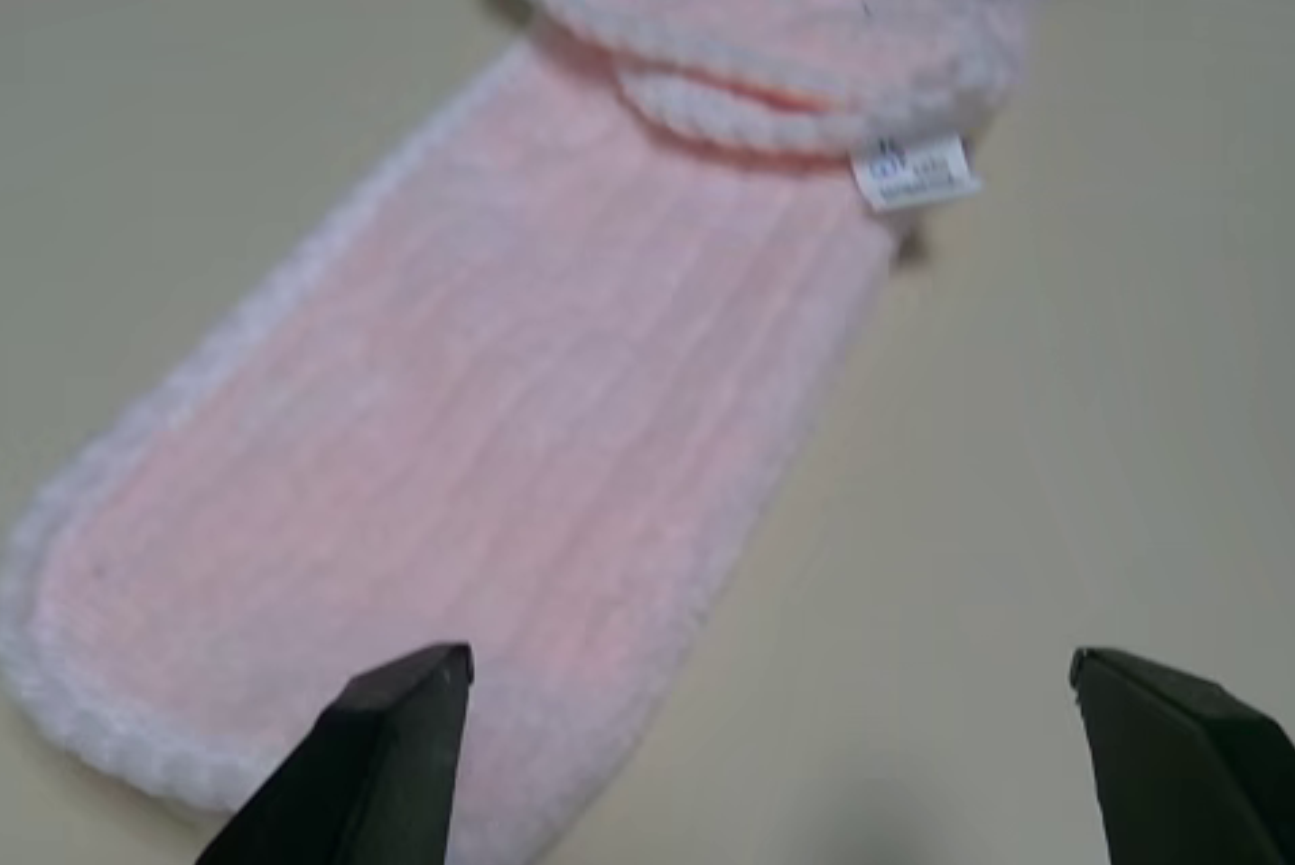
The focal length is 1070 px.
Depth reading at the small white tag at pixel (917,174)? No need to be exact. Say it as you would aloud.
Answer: twenty-six centimetres
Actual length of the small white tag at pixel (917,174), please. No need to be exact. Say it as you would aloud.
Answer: three centimetres
